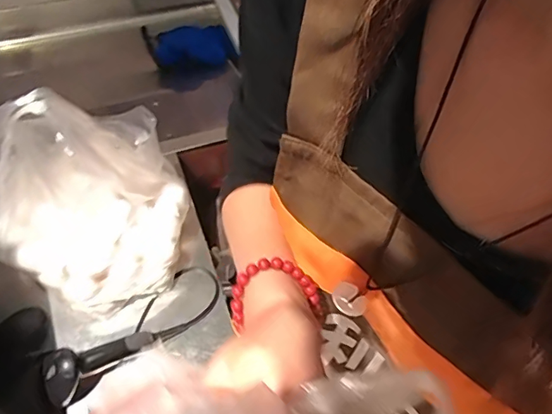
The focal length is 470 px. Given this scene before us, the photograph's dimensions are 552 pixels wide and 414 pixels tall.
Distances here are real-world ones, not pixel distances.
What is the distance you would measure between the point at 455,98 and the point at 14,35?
1238 millimetres

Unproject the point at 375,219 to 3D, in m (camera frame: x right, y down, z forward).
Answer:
(0.056, 0.007, 0.265)

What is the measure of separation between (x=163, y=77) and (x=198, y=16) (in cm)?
24.1

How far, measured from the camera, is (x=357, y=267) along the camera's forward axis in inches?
11.27

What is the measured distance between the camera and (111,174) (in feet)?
2.083

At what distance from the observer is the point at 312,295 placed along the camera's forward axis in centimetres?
30.1

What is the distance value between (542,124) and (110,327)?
0.705m

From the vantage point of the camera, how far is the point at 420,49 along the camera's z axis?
22.2 centimetres

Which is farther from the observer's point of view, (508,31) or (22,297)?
(22,297)

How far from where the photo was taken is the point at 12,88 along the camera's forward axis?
1251 millimetres

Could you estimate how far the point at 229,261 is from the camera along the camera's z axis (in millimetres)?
964

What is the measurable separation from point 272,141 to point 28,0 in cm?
102.9

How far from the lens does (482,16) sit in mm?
193

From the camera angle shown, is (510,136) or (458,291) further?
(458,291)

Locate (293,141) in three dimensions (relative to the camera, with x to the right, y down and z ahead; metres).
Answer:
(0.011, -0.039, 0.280)

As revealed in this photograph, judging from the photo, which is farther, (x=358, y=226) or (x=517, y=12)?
(x=358, y=226)

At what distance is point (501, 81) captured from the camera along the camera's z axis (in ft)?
0.643

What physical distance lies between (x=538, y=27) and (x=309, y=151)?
0.134 metres

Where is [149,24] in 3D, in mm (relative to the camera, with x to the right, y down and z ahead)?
(-330, -475, 1219)

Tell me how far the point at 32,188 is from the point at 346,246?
554 mm

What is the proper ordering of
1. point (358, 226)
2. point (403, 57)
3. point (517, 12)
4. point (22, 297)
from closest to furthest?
point (517, 12), point (403, 57), point (358, 226), point (22, 297)

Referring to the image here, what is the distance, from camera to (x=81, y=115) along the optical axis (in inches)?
24.32

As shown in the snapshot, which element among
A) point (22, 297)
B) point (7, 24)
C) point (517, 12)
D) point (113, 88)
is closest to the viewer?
point (517, 12)
